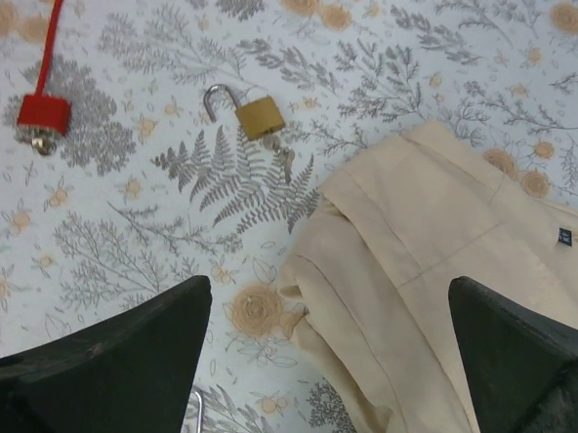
Input: How much more must the gripper move forward for its fingers to be level with the brass padlock in centimeters? Roughly is fine.
Output: Around 25 cm to go.
Input: Should the jaws be shifted right to match up with the brass padlock? Return a boolean.
Output: False
